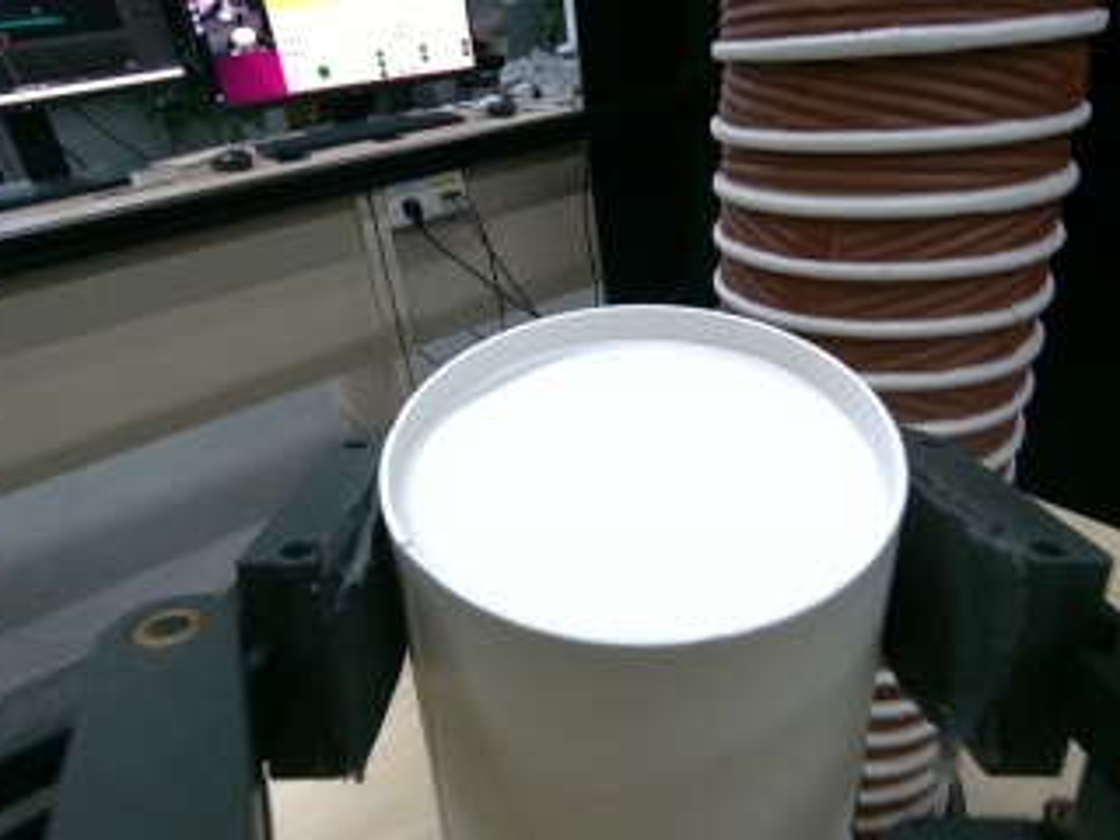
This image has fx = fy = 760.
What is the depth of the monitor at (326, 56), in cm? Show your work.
Real size: about 58.8 cm
Edge pixels: (201, 56), (474, 56)
Size in the image = 474 - 201 = 273 px
Depth = focal length * real size / size in the image = 760 * 58.8 / 273 = 163.7 cm
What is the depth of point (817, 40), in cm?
15.6
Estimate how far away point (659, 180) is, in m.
1.37
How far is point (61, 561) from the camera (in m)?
1.64
